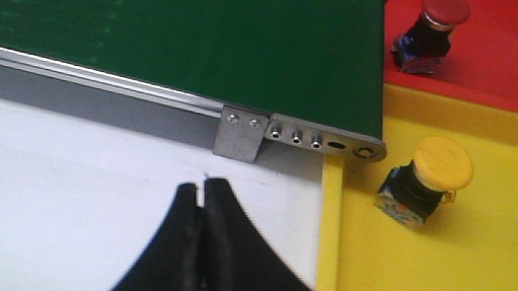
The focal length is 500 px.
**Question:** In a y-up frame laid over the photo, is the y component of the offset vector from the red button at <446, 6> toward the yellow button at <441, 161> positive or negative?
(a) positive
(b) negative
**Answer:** b

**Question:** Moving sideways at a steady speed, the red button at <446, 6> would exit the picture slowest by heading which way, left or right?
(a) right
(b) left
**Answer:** b

